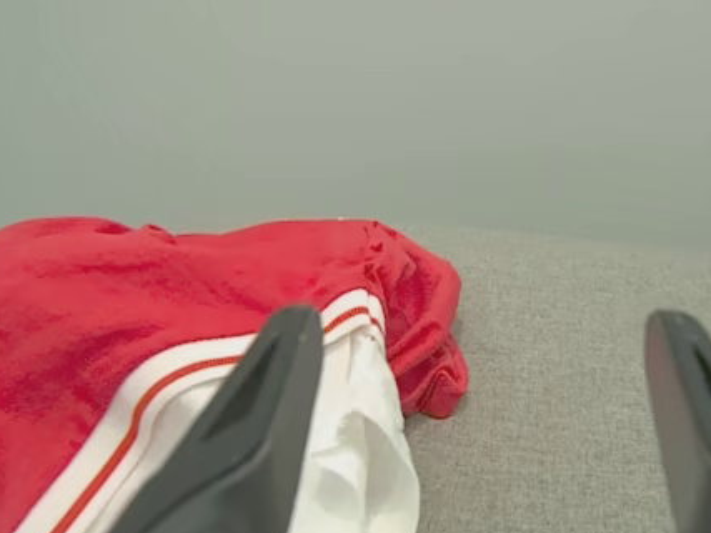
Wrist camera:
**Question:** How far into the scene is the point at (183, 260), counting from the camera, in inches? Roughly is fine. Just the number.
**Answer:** 11

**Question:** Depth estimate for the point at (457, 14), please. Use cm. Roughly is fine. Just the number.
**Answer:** 71

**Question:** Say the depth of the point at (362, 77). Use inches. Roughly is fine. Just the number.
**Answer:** 30

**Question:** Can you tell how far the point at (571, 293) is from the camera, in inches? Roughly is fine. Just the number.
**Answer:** 16

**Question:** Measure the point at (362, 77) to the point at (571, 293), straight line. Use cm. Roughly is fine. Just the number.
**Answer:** 42

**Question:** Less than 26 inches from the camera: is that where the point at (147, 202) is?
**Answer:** No

